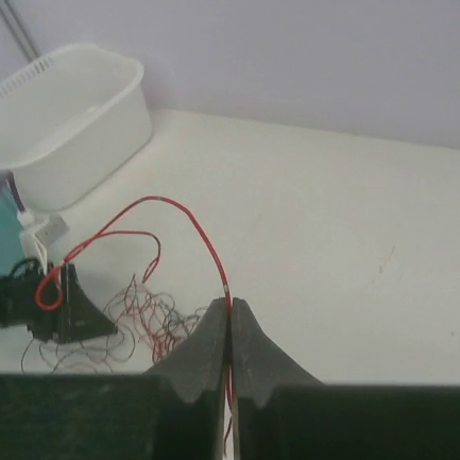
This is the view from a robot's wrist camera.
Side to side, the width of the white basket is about 325 millimeters.
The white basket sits 949 millimeters from the camera.
